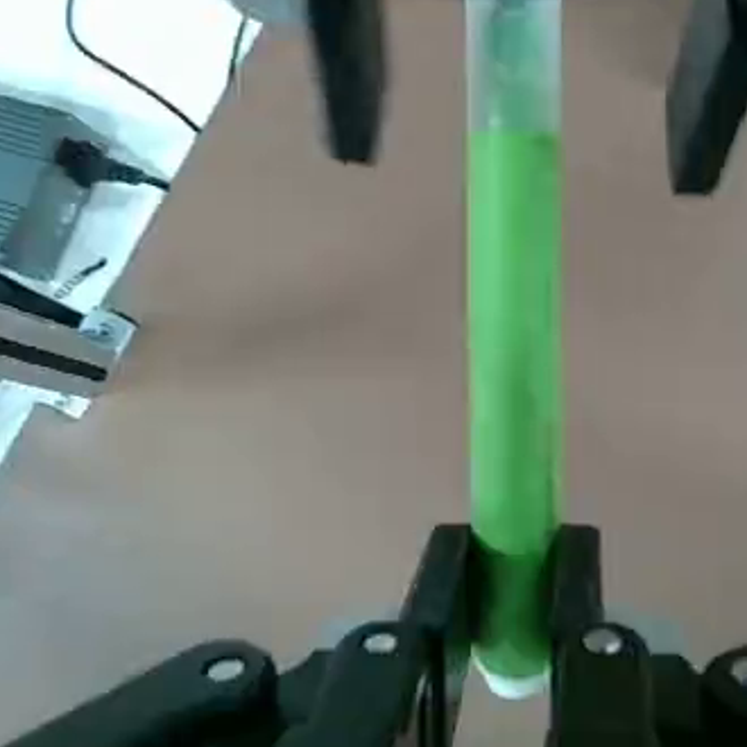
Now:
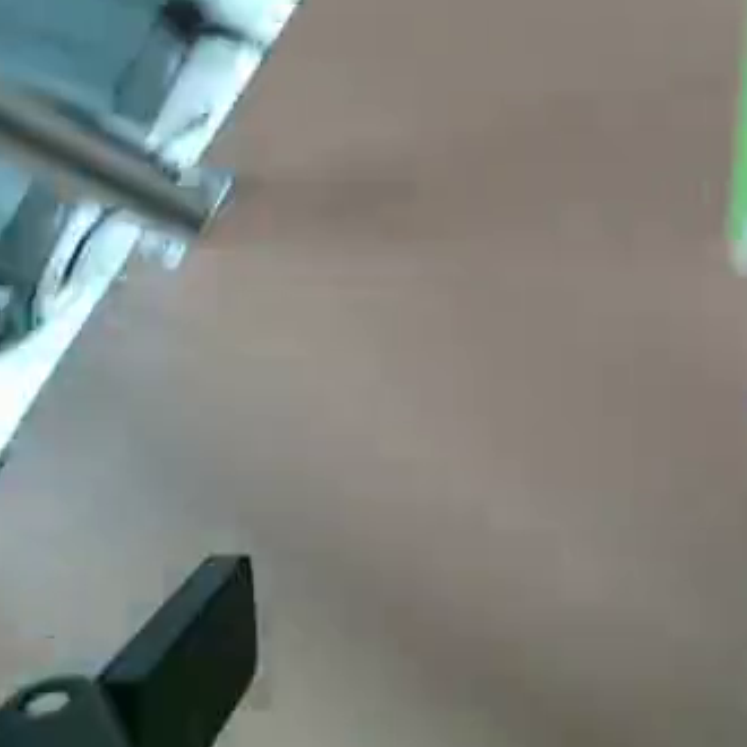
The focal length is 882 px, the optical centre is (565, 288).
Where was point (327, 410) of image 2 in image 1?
[244, 561]
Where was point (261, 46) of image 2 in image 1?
[159, 185]
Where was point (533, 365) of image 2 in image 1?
[456, 494]
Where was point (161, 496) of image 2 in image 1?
[71, 671]
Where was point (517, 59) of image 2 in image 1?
[420, 176]
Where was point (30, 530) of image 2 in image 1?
out of view
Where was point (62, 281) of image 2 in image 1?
out of view
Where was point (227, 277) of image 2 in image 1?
[134, 426]
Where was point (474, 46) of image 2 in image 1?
[375, 166]
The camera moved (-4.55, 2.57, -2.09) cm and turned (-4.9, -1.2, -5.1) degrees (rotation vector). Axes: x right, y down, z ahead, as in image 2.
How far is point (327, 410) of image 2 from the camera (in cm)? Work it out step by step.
Match in image 1: (244, 561)
Lens distortion: small
Corrected for the turn = (244, 561) rotated by (4.9, 1.2, 5.1) degrees = (252, 451)
Parallax in x = 252 - 327 = -75 px
Pixels from centre = 252 - 565 = -313 px
Depth = (focal length × move right - pixels from centre × move ahead) / parallax = (882 × (-4.55) - (-313) × (-2.09)) / (-75) = (-4013.1 - 654.17) / (-75) = -4667.27 / (-75) = 62.2 cm
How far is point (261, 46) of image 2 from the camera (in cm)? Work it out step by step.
Match in image 1: (159, 185)
Lens distortion: small
Corrected for the turn = (159, 185) rotated by (4.9, 1.2, 5.1) degrees = (189, 74)
Parallax in x = 189 - 261 = -72 px
Pixels from centre = 189 - 565 = -376 px
Depth = (focal length × move right - pixels from centre × move ahead) / parallax = (882 × (-4.55) - (-376) × (-2.09)) / (-72) = (-4013.1 - 785.84) / (-72) = -4798.94 / (-72) = 66.7 cm
